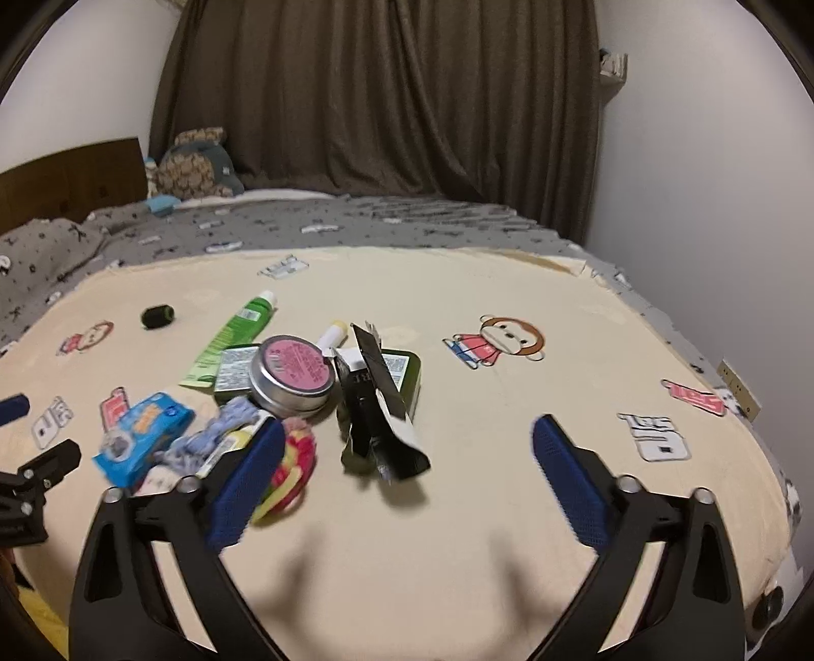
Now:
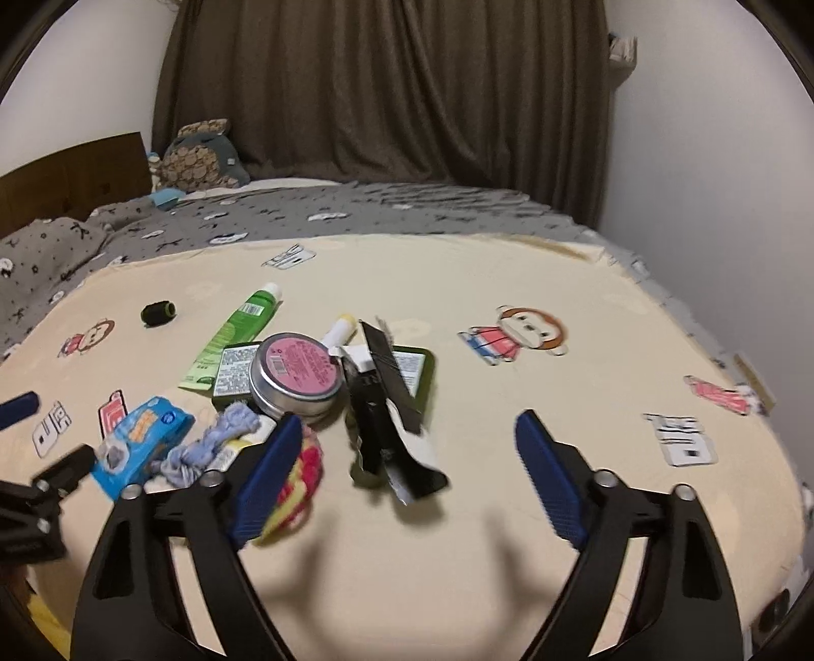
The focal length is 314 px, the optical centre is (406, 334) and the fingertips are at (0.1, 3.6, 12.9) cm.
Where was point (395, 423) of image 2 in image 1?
[384, 412]
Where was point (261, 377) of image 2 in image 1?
[261, 374]
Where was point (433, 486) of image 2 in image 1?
[416, 468]
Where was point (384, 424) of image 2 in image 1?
[373, 415]
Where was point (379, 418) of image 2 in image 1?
[368, 411]
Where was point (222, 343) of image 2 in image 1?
[221, 345]
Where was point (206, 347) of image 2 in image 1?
[206, 348]
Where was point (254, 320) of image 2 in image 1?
[251, 325]
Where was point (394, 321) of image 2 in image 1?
[383, 328]
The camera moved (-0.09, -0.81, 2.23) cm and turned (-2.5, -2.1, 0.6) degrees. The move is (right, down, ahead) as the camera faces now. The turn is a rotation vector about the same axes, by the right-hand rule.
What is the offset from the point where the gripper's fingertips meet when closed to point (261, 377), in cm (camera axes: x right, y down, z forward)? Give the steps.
Match in image 1: (261, 374)
Lens distortion: small
Corrected for the turn = (261, 374) rotated by (2.5, 2.1, -0.6) degrees = (276, 361)
Parallax in y = 361 - 377 = -16 px
Pixels from centre = 361 - 334 = 27 px
Depth = (focal length * move down - pixels from centre * move ahead) / parallax = (314 * (-0.81) - 27 * 2.23) / (-16) = (-254.34 - 60.21) / (-16) = -314.55 / (-16) = 19.7 cm
Right of the camera ~ -9.8 cm
Down from the camera ~ 2.9 cm
Offset = (right, down, depth) - fingertips = (-9.8, 2.9, 19.7) - (0.1, 3.6, 12.9) = (-9.9, -0.7, 6.8) cm
If I closed now, would that point be between the fingertips? no
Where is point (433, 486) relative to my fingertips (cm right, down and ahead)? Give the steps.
Match in image 1: (416, 468)
Lens distortion: too large to triangulate
Depth ~ 13.6 cm
Right of the camera ~ 1.3 cm
Down from the camera ~ 7.2 cm
Offset = (right, down, depth) - fingertips = (1.3, 7.2, 13.6) - (0.1, 3.6, 12.9) = (1.2, 3.6, 0.7) cm
If I closed now, would that point be between the fingertips? no
